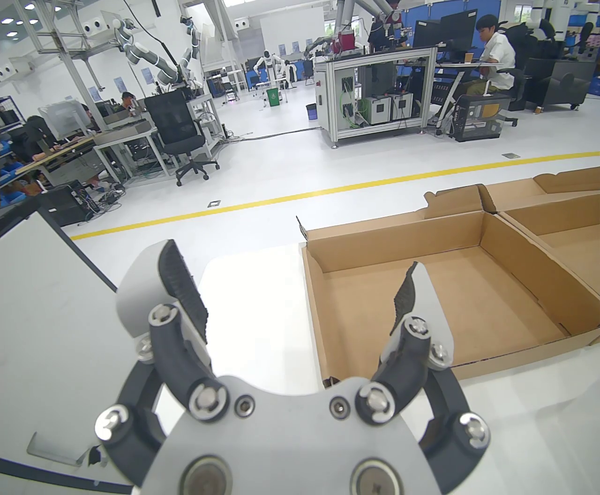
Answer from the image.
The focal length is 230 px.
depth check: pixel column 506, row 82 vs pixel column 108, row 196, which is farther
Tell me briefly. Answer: Pixel column 108, row 196 is deeper.
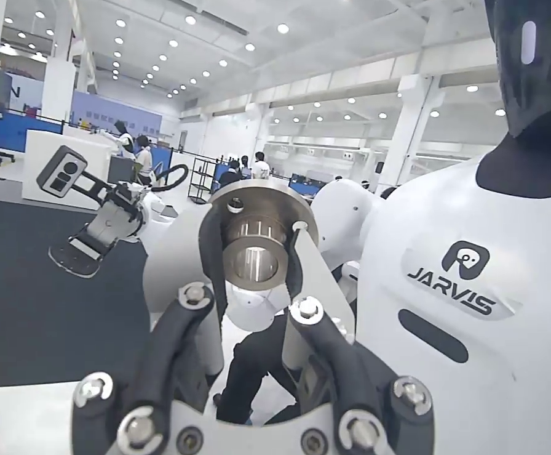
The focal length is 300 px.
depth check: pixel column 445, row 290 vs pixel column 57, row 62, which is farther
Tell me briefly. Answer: Pixel column 57, row 62 is deeper.
